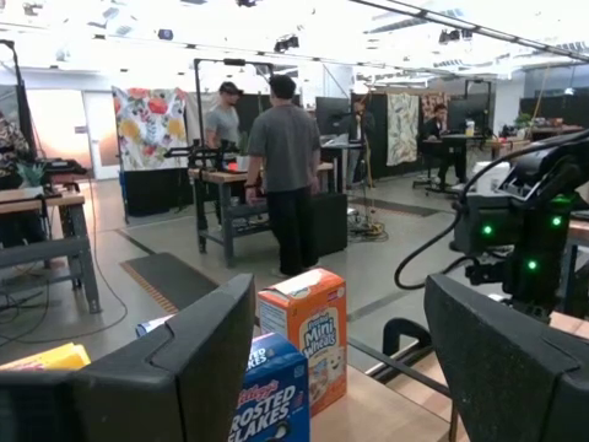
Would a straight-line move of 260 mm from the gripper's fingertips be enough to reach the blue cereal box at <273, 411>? yes
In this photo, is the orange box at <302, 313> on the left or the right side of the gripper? left
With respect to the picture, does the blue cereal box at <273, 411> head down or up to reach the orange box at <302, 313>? up
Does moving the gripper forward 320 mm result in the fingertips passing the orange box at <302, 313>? yes
